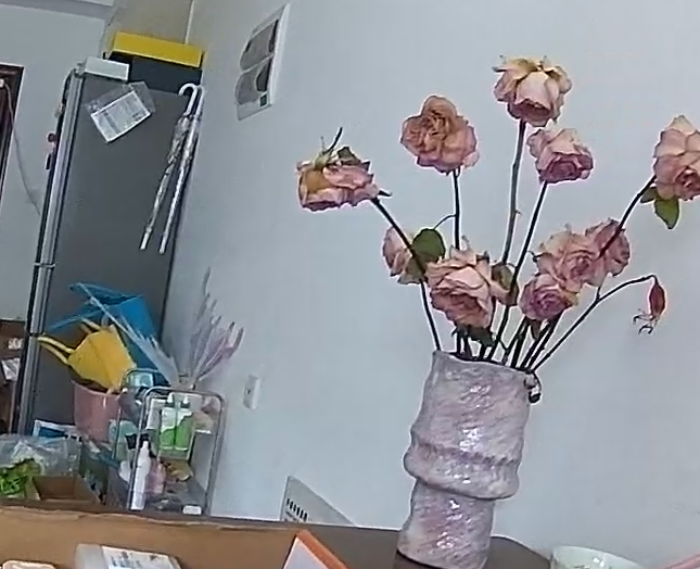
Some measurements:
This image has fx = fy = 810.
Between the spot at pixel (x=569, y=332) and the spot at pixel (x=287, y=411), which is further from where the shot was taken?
The spot at pixel (x=287, y=411).
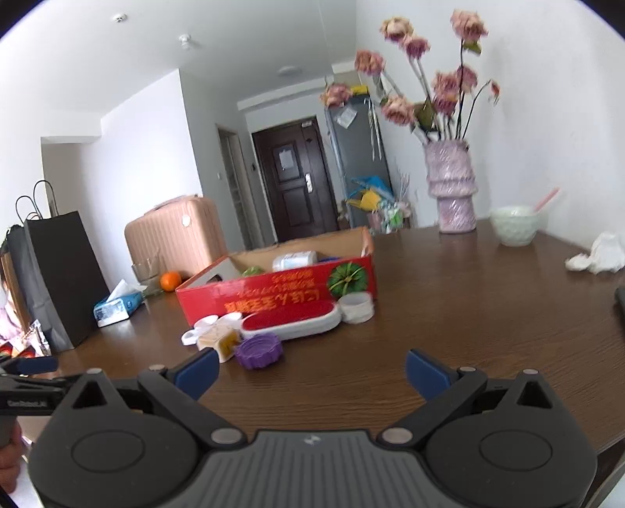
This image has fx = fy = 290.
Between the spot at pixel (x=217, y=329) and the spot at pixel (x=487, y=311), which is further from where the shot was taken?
The spot at pixel (x=217, y=329).
